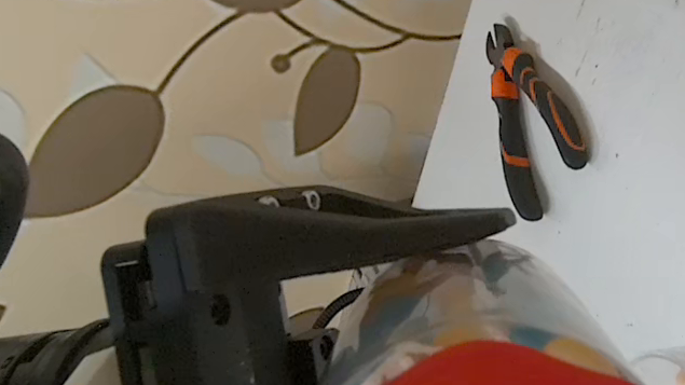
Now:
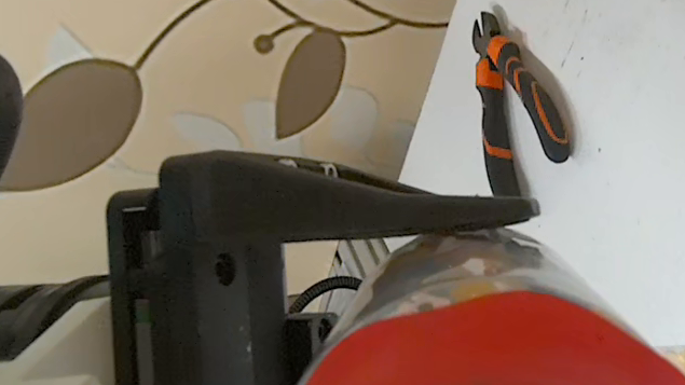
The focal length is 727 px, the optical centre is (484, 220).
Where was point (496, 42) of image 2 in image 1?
[510, 53]
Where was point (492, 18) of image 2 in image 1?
[505, 30]
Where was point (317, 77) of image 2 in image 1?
[333, 93]
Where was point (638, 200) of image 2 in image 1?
[657, 202]
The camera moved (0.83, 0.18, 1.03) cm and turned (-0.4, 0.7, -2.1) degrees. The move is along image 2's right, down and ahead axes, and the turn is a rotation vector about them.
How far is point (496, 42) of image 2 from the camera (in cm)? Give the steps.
In image 1: (510, 53)
Lens distortion: small, but non-square pixels can throw off triangulation
Depth by eye ≈ 52.4 cm
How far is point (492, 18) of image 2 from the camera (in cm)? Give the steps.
In image 1: (505, 30)
Lens distortion: small, but non-square pixels can throw off triangulation
Depth by eye ≈ 54.9 cm
